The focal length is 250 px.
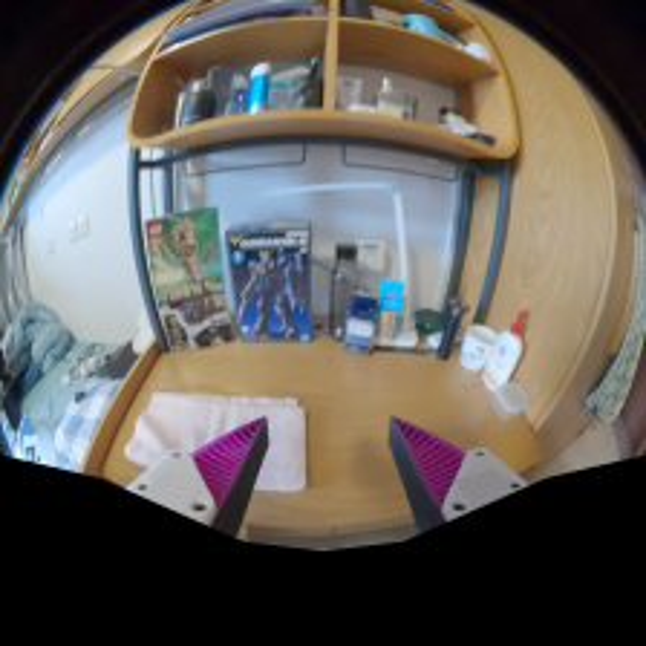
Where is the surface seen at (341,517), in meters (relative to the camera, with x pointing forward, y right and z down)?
(0.293, 0.027, 0.295)

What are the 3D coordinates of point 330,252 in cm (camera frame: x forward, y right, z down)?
(73.4, 2.0, -20.8)

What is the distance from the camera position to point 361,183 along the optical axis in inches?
25.01

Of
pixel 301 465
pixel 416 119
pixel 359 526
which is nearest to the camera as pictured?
pixel 359 526

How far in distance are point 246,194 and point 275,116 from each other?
347 mm

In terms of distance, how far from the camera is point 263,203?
2.138 ft

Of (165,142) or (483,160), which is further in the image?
(483,160)

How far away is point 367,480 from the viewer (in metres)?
0.352

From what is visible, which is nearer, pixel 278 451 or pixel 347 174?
pixel 278 451

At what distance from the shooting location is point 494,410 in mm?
456

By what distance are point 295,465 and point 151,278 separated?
551 mm

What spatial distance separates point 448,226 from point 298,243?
50.2 cm

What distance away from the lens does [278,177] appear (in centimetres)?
61.8

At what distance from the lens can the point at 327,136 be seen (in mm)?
454

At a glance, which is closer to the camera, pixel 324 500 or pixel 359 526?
pixel 359 526

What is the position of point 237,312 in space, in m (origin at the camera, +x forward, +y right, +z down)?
(0.625, -0.220, -0.024)

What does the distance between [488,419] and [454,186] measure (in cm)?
66.8

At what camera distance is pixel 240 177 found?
1.995 feet

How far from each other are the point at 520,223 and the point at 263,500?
77.6cm

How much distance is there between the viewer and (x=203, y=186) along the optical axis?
606mm

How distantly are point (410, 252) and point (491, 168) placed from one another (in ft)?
1.255

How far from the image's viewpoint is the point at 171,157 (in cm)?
43.4

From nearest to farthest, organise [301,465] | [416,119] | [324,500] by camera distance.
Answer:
[324,500], [301,465], [416,119]
